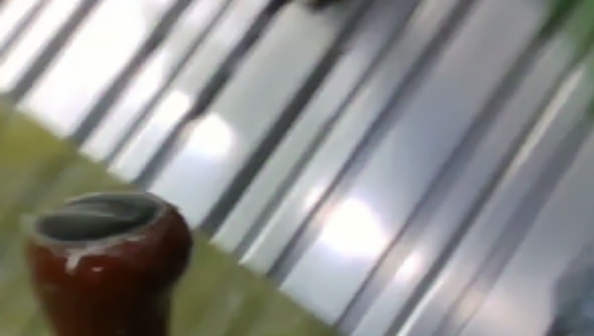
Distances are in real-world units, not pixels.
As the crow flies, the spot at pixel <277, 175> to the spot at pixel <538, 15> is 15.9 cm.
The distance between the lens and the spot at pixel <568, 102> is 47.9 cm.
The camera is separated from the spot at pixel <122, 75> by 46.1 cm.
